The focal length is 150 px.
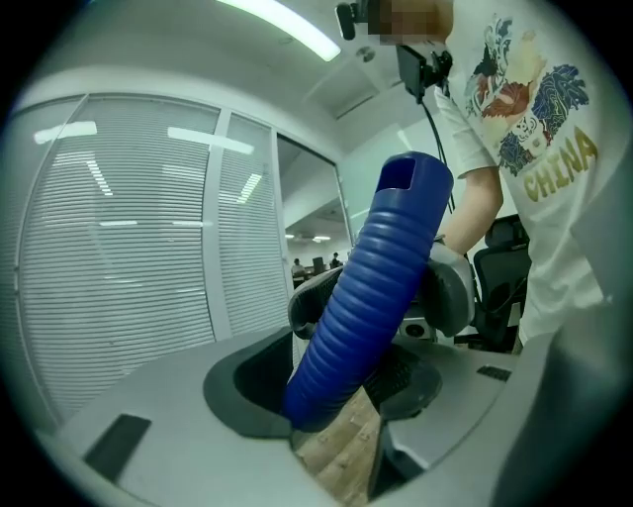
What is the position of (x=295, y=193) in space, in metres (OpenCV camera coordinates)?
(-0.590, -1.351, 3.224)

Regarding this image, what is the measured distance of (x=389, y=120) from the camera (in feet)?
5.443

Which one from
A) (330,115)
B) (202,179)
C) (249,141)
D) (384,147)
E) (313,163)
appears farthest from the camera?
(313,163)

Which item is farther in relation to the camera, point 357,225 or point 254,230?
point 357,225

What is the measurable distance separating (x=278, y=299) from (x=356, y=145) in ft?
8.177

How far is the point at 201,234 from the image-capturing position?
698mm

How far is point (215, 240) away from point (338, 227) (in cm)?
434.8

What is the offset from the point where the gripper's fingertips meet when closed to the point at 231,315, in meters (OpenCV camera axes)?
(-0.505, 0.293, 0.616)

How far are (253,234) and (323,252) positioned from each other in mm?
3984

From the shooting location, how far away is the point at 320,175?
2668mm

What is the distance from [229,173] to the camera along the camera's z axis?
0.851 metres

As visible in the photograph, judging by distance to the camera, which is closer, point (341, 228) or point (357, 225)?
point (357, 225)

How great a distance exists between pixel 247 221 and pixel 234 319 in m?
0.602

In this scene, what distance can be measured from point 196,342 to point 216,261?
1.444 feet

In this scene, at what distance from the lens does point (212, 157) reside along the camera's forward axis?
30.09 inches

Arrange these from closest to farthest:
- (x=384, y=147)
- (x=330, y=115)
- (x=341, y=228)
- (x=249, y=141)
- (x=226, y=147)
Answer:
1. (x=226, y=147)
2. (x=249, y=141)
3. (x=384, y=147)
4. (x=330, y=115)
5. (x=341, y=228)

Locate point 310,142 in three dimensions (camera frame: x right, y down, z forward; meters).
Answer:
(-0.131, -1.295, 1.507)

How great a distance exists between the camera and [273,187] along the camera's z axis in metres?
1.081

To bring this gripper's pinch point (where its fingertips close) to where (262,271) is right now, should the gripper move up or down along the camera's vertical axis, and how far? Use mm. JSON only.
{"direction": "down", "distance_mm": 65}

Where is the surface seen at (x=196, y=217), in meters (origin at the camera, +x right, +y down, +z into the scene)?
(-0.704, -0.202, 0.688)

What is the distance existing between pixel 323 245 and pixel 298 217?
186.0cm

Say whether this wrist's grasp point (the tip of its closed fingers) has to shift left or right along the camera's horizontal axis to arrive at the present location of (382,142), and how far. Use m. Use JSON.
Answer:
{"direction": "right", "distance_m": 0.667}

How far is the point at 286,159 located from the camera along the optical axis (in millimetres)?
3103

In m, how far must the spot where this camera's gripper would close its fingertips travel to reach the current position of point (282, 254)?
0.959

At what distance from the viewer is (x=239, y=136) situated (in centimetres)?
92.6

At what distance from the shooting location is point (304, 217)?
3.072 m

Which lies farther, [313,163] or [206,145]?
[313,163]
